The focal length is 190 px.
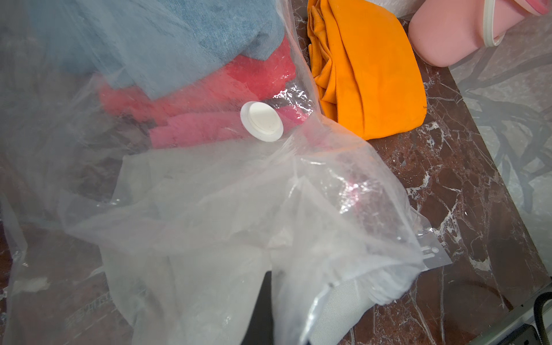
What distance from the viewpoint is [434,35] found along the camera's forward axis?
0.484 m

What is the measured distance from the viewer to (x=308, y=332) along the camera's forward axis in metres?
0.070

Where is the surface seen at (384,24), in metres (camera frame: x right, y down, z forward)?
(0.241, -0.305, 0.427)

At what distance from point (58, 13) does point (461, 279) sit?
0.669m

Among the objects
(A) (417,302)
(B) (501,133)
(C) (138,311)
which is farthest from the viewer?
(B) (501,133)

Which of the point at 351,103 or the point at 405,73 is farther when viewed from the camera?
the point at 405,73

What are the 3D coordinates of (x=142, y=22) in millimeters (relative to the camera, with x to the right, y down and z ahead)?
(-140, -147, 203)

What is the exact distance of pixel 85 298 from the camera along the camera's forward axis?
192 millimetres

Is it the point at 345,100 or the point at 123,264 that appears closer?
the point at 123,264

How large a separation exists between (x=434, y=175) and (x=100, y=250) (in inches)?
22.64

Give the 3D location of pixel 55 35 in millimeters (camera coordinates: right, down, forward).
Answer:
(-218, -126, 191)

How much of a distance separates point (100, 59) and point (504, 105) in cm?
86.3

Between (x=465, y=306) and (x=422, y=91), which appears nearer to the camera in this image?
(x=465, y=306)

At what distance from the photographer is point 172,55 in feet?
0.712

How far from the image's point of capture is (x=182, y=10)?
212 millimetres

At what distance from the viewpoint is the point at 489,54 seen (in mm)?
535

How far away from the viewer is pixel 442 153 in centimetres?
45.0

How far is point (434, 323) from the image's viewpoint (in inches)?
12.25

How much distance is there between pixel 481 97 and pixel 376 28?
41.6 cm

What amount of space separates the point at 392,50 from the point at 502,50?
373 mm

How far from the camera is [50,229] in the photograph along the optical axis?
200 millimetres

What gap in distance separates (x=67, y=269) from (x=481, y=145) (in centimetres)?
83.8

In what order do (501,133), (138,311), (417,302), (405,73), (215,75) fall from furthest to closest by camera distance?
(501,133) → (405,73) → (417,302) → (215,75) → (138,311)
